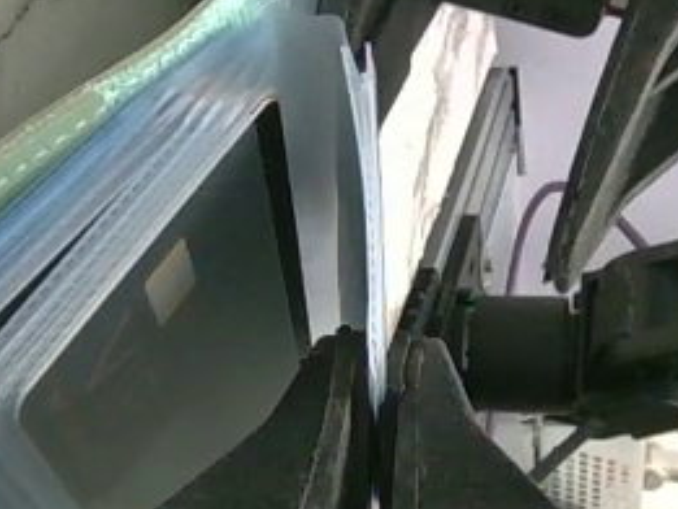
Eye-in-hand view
the surface at column 53, row 364 depth estimate:
12 cm.
greater camera distance (the surface at column 287, row 497, the surface at column 1, row 297):
The surface at column 1, row 297.
the surface at column 481, row 115 camera depth:
69 cm.
3D distance between the surface at column 53, row 364 and the surface at column 162, row 14:
12 cm.
the surface at column 37, row 318 camera range:
13 cm.
distance from camera to the surface at column 479, row 401:
52 cm.
